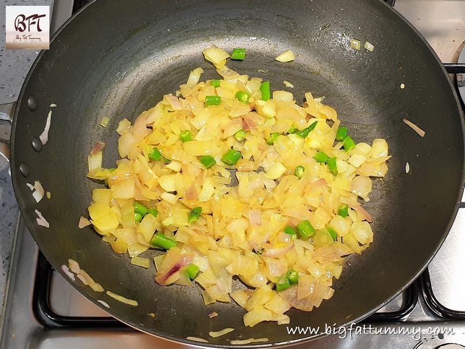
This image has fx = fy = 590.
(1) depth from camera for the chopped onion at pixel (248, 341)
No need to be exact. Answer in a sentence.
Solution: In this image, the depth of the chopped onion at pixel (248, 341) is roughly 380 mm.
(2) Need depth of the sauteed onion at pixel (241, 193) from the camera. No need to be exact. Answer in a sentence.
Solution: The sauteed onion at pixel (241, 193) has a depth from the camera of 433 mm.
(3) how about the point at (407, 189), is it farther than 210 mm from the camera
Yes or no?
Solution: yes
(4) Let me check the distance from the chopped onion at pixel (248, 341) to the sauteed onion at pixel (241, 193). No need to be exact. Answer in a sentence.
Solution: The 3D distance between the chopped onion at pixel (248, 341) and the sauteed onion at pixel (241, 193) comes to 107 mm.
